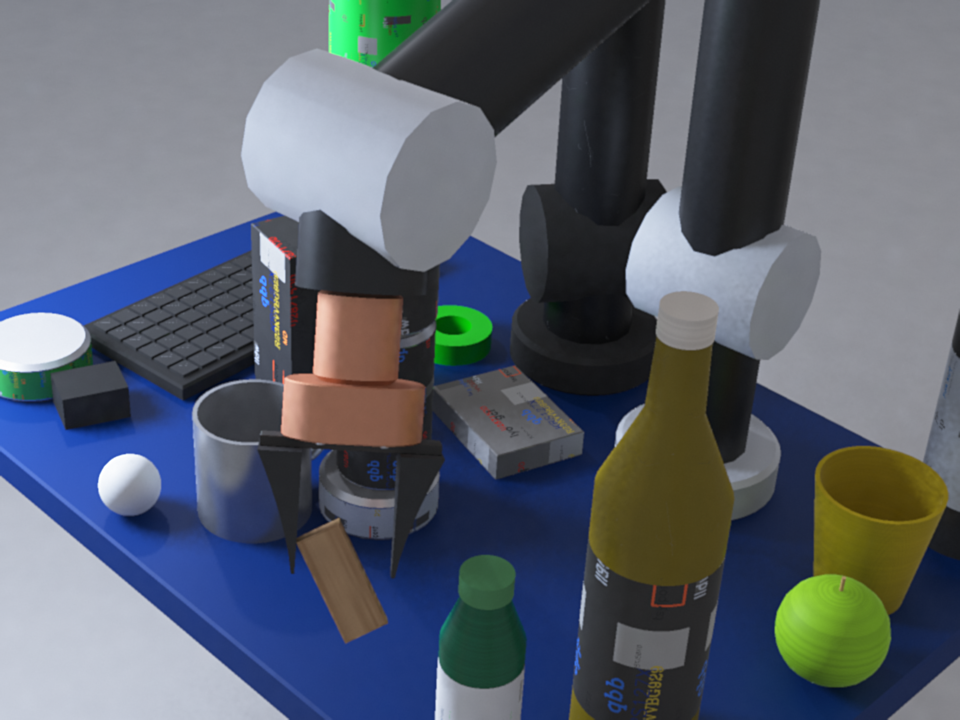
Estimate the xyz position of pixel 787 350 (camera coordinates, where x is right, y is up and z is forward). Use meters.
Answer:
(0.487, 0.015, 2.543)

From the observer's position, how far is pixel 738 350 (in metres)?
1.09

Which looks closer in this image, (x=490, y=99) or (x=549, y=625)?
(x=490, y=99)

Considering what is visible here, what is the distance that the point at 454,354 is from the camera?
1.31m

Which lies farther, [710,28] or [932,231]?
[932,231]

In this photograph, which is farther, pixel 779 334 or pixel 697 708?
pixel 779 334

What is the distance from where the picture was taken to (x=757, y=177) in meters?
1.03

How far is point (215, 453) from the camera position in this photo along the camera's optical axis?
42.31 inches

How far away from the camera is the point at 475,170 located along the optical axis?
84.8 centimetres

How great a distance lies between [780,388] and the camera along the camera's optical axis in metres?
2.45

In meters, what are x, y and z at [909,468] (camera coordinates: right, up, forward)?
(0.289, -0.073, 1.080)

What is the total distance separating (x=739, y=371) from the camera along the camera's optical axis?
1.11 m

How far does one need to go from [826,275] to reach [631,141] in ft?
5.36

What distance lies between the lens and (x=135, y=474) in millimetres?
1104

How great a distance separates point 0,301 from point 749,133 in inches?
70.82

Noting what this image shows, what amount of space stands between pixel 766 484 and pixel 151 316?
0.52 metres

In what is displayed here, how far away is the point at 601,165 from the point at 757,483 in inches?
10.43
